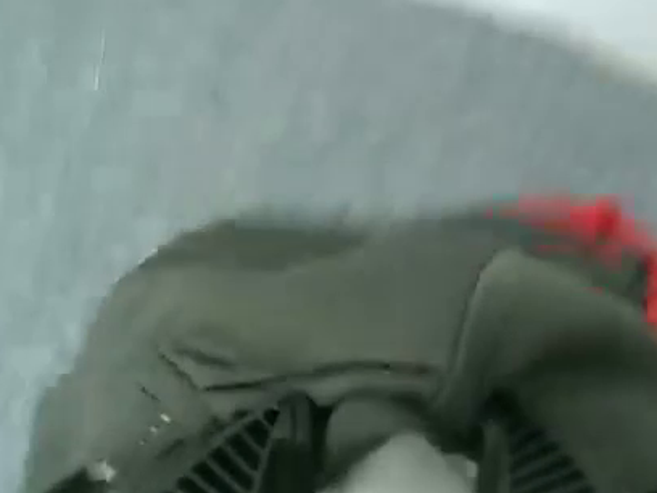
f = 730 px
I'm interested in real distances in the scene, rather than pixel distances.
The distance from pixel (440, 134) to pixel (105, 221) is 0.127 meters.
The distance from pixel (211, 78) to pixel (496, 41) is 0.113 meters.
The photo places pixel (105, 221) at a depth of 0.254 meters.
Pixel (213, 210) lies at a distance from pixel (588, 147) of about 0.145 meters.
